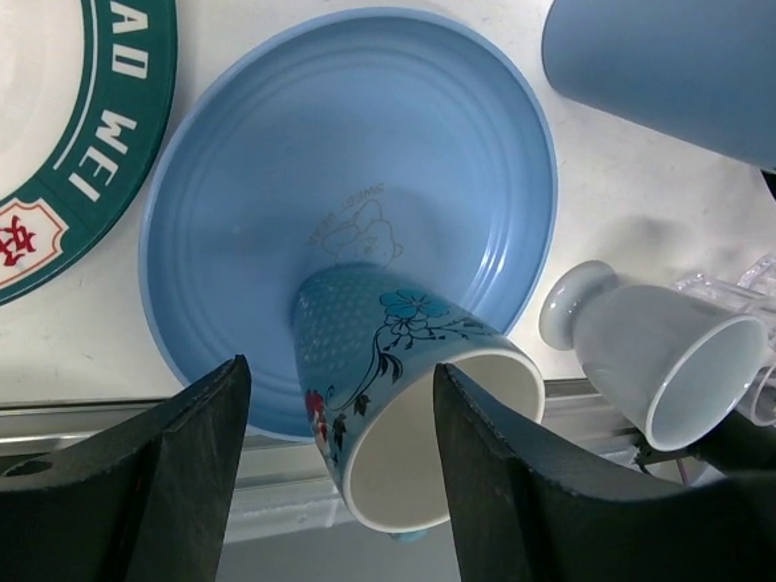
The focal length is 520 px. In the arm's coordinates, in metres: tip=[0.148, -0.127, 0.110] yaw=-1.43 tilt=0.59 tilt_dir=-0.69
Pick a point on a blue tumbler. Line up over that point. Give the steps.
Blue tumbler: at (683, 60)
Where the gripper would land: (248, 252)
Gap right in the picture: about 0.141 m
Gap up in the picture: about 0.079 m
Picture right, in the arm's axes = (cos(yaw), sin(yaw)) = (cos(-1.43), sin(-1.43)) = (0.140, -0.990)
Picture up, in the arm's axes = (-sin(yaw), cos(yaw)) = (0.990, 0.140)
Move = gap right * picture right + gap up * picture up = 0.141 * (0.140, -0.990) + 0.079 * (0.990, 0.140) = (0.098, -0.129) m
New position = tip + move = (0.148, -0.127) + (0.098, -0.129) = (0.246, -0.256) m
Distance to move = sqrt(0.098^2 + (-0.129)^2) = 0.162 m
Already lined up (within 0.02 m)? 0.162 >= 0.02, so no
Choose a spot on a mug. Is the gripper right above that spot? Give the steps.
Mug: at (372, 332)
Where the gripper would land: (248, 252)
Gap right in the picture: about 0.024 m
Gap up in the picture: about -0.007 m
Picture right, in the arm's axes = (cos(yaw), sin(yaw)) = (cos(-1.43), sin(-1.43)) = (0.140, -0.990)
Picture up, in the arm's axes = (-sin(yaw), cos(yaw)) = (0.990, 0.140)
Move = gap right * picture right + gap up * picture up = 0.024 * (0.140, -0.990) + (-0.007) * (0.990, 0.140) = (-0.004, -0.025) m
New position = tip + move = (0.148, -0.127) + (-0.004, -0.025) = (0.144, -0.152) m
Distance to move = sqrt((-0.004)^2 + (-0.025)^2) = 0.025 m
Lined up (within 0.02 m)? 0.025 >= 0.02, so no
